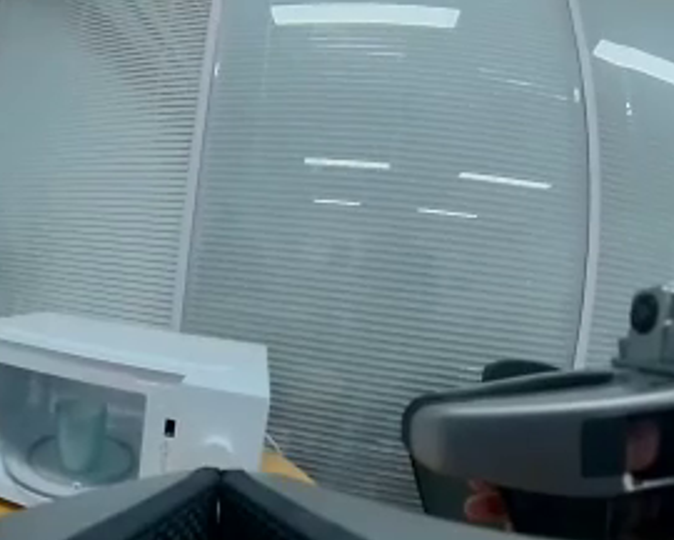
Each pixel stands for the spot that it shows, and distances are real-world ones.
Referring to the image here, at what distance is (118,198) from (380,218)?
0.754 m

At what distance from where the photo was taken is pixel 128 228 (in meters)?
0.979

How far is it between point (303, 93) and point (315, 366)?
736mm

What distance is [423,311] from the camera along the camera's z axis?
99.1 centimetres

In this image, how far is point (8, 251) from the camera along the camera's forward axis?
955mm

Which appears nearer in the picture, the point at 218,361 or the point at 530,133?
the point at 218,361

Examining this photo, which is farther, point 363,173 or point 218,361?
point 363,173

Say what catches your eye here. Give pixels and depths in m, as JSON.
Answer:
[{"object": "pale cup", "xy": [76, 438], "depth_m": 0.403}]

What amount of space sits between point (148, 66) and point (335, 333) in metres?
0.988

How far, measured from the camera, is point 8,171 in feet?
3.170

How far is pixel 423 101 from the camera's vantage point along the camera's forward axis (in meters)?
1.018

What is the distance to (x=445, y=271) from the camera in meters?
0.998

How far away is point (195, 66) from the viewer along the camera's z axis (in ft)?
3.297

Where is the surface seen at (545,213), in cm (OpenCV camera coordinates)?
(55.9, -14.9, 101.7)

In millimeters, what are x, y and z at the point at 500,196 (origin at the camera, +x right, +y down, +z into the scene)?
(432, -190, 1014)

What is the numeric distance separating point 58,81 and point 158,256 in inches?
30.08

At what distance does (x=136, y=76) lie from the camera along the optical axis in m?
1.000
